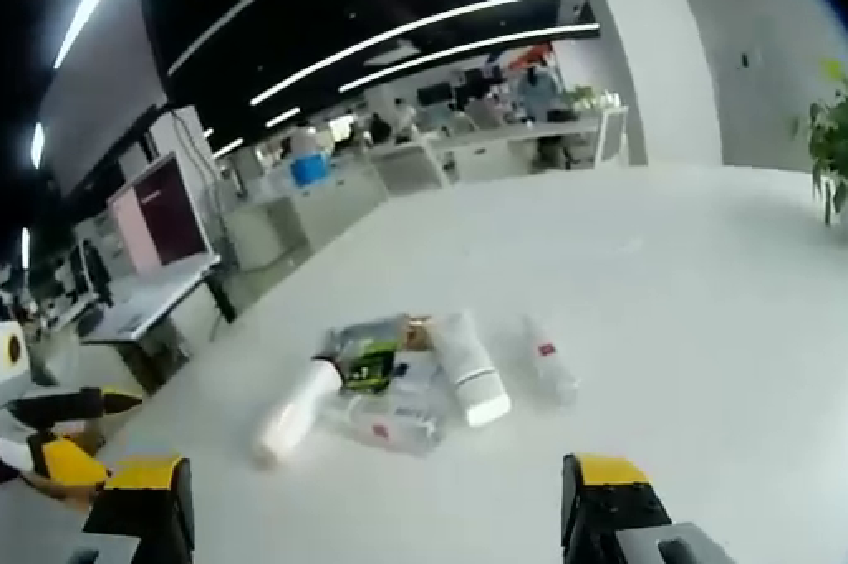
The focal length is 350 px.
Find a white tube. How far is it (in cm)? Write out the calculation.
Pixel: (467, 364)
Edge pixels: (446, 377), (491, 357)
Span in the image = √((491 - 446)² + (377 - 357)²) = 49 px
True span ≈ 4.7 cm
Depth = focal length × true span / span in the image = 350 × 4.7 / 49 = 33.6 cm
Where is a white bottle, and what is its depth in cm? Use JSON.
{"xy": [290, 411], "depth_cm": 32.9}
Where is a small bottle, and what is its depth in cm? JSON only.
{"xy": [545, 359], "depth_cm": 28.1}
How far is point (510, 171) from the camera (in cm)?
215.7
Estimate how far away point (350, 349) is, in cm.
45.2
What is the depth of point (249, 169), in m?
4.950
